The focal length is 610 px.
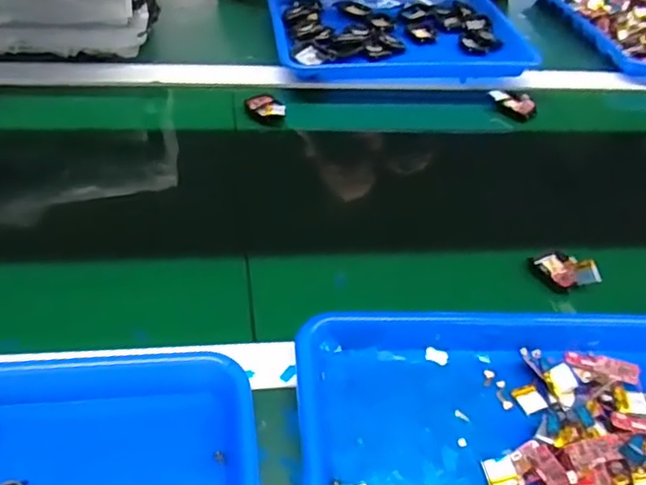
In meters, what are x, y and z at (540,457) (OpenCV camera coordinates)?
(0.141, 0.140, 0.398)

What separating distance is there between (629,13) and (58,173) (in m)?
0.833

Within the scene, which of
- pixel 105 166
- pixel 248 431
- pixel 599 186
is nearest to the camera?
pixel 248 431

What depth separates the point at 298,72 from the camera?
0.743 metres

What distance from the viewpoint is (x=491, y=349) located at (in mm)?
477

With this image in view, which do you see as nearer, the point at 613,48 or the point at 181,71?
the point at 181,71

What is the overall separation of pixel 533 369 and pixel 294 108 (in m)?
0.441

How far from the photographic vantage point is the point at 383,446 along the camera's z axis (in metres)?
0.410

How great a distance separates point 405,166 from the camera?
1007mm

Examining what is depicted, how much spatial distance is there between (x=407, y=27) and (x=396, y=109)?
0.148 meters

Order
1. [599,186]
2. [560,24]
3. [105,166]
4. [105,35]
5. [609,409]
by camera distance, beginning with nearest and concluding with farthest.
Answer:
1. [609,409]
2. [105,35]
3. [105,166]
4. [560,24]
5. [599,186]

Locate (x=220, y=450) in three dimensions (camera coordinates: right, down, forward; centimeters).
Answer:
(-6.7, 13.6, 39.4)

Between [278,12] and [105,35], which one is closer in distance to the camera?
[105,35]

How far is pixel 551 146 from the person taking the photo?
5.726 ft

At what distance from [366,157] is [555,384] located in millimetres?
580

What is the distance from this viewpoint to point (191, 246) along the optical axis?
108.1cm

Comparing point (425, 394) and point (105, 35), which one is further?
point (105, 35)

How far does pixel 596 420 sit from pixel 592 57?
0.656 metres

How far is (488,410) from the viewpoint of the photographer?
441 mm

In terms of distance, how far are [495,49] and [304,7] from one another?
262 millimetres

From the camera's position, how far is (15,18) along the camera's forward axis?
68.1cm

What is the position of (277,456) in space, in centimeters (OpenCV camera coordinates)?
(-3.1, 14.4, 40.8)

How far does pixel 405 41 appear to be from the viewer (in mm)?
817
